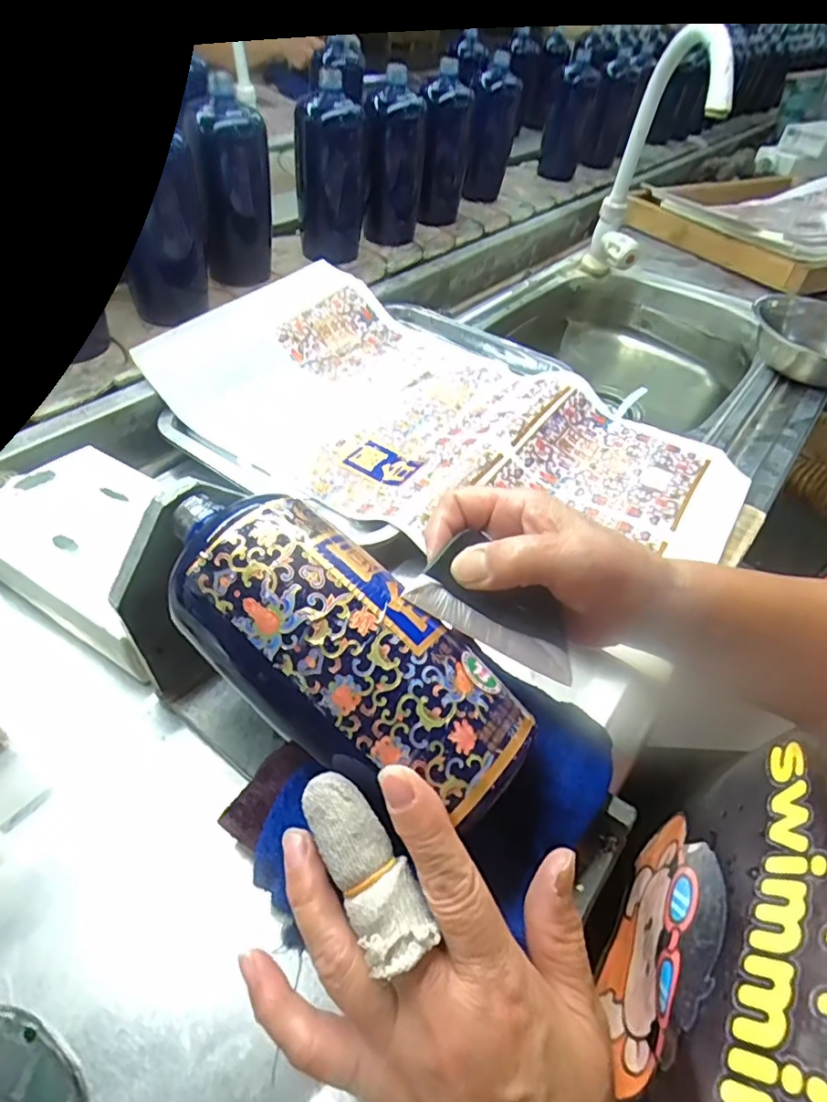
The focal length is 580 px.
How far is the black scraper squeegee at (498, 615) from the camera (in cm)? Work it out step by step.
Edges: (404, 586), (572, 681)
Actual size ≈ 9.0 cm
Size in the image = √((572 − 404)² + (681 − 586)²) = 193 px
Depth = focal length × actual size ÷ size in the image = 580 × 9.0 ÷ 193 = 27.0 cm
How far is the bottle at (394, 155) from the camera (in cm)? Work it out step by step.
Edges: (395, 63), (394, 247)
Actual size ≈ 25.1 cm
Size in the image = √((395 − 394)² + (247 − 63)²) = 184 px
Depth = focal length × actual size ÷ size in the image = 580 × 25.1 ÷ 184 = 79.1 cm
